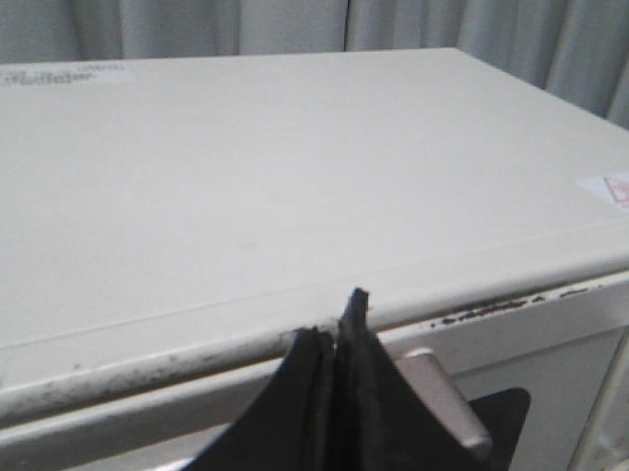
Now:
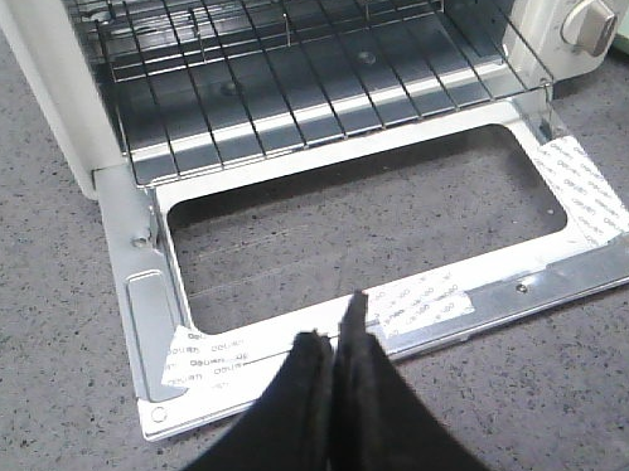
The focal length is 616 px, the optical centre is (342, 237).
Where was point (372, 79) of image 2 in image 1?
out of view
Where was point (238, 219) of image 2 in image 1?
out of view
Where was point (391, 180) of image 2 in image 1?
out of view
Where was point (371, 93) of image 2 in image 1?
out of view
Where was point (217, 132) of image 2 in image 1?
out of view
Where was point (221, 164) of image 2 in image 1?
out of view
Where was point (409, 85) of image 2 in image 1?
out of view
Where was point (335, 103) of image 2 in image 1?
out of view
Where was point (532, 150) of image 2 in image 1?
out of view
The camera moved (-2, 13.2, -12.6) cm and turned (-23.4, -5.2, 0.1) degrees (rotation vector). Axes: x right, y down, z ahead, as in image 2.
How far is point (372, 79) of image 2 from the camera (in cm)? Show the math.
Same point in image 1: out of view, so can't triangulate
Depth ≈ 41.4 cm
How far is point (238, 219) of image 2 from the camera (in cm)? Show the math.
Same point in image 1: out of view, so can't triangulate
Depth ≈ 39.4 cm
